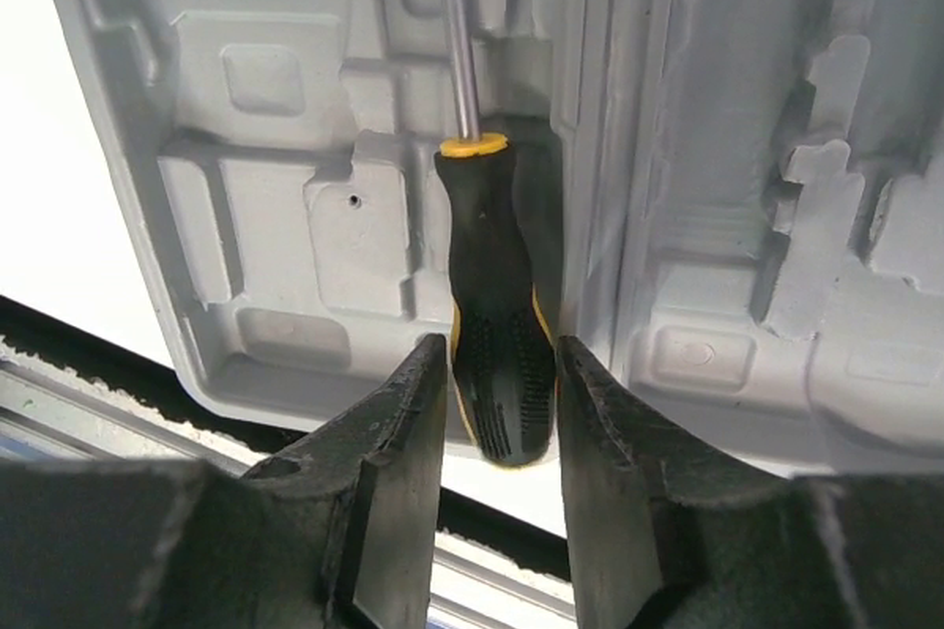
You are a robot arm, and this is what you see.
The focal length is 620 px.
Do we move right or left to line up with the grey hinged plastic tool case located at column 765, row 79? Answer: right
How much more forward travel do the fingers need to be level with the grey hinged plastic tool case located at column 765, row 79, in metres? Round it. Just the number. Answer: 0.03
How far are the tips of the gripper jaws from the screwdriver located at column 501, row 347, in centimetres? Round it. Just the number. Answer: 1
